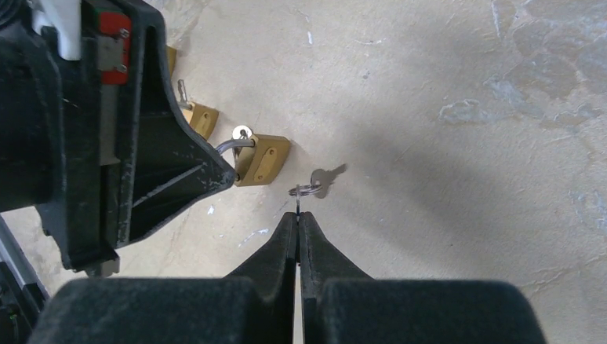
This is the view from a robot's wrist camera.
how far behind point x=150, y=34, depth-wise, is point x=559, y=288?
That's about 0.051 m.
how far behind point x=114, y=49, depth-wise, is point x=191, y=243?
That's about 0.190 m.
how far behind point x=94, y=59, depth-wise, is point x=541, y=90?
That's about 0.081 m.
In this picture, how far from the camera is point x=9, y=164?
Approximately 0.096 m.
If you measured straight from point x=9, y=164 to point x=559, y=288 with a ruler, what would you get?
Estimated: 0.224 m.
